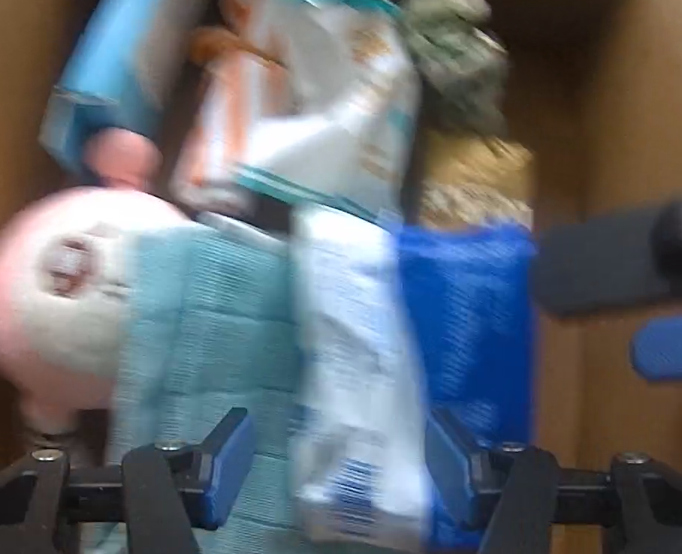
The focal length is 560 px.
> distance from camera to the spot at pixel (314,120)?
The spot at pixel (314,120) sits 21 centimeters from the camera.
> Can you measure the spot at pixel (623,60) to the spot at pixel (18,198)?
As the crow flies, the spot at pixel (623,60) to the spot at pixel (18,198) is 29 centimeters.
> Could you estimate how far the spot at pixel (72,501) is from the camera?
The spot at pixel (72,501) is at a depth of 9 centimeters.
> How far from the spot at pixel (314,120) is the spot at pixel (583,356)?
The vector from the spot at pixel (583,356) to the spot at pixel (314,120) has a length of 16 centimeters.
